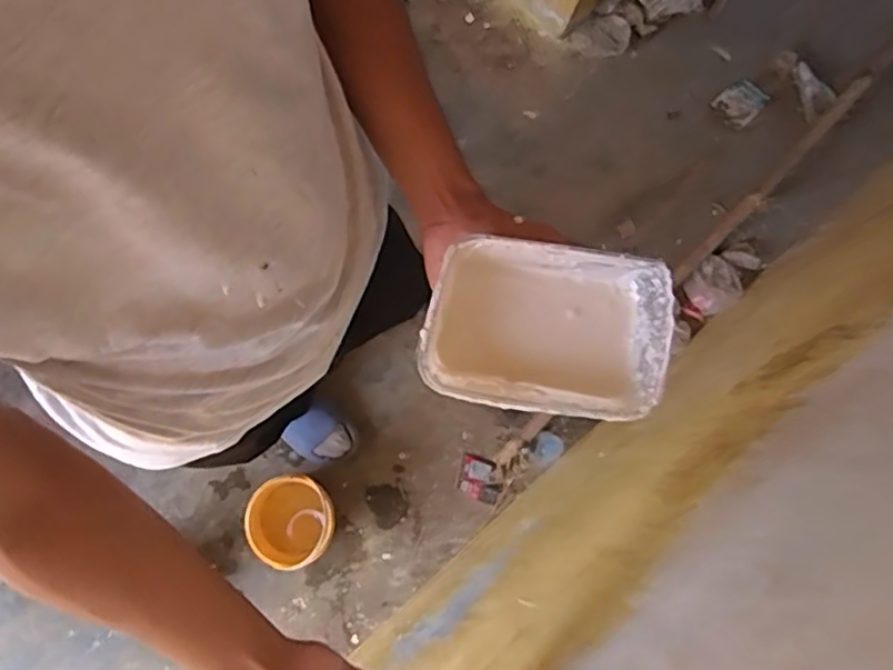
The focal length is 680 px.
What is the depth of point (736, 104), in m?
1.65
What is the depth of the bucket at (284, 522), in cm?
131.9
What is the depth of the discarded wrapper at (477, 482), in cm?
141.8
